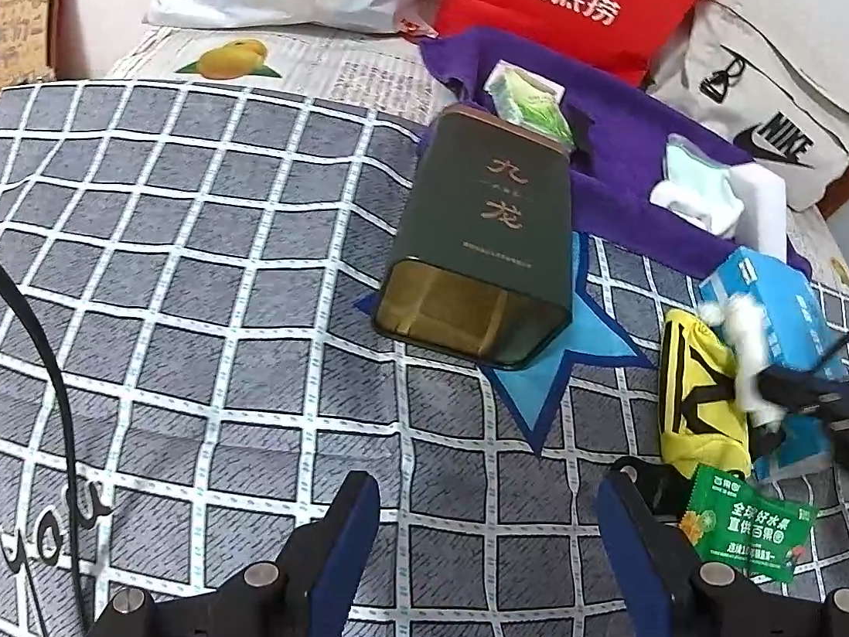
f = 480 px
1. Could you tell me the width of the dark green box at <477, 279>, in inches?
3.0 in wide.
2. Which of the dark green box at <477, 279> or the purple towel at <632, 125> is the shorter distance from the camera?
The dark green box is closest.
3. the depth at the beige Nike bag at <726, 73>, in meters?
Its depth is about 0.396 m.
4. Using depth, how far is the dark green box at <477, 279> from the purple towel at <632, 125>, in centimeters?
I'd say 34.5 cm.
